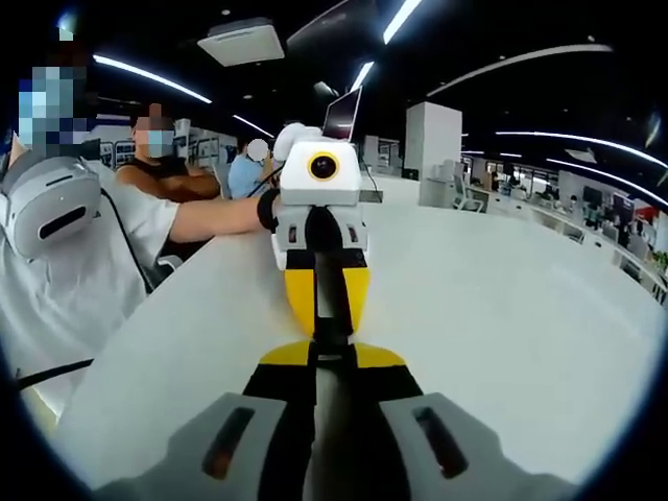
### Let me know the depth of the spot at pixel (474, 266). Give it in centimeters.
about 25.3 centimeters

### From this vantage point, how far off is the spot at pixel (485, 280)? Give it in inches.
about 8.6 inches

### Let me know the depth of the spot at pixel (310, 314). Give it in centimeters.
about 14.4 centimeters

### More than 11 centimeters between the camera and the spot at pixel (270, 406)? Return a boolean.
false

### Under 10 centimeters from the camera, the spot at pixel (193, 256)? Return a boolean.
false

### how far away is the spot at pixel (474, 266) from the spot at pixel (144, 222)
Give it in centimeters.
about 54.6 centimeters

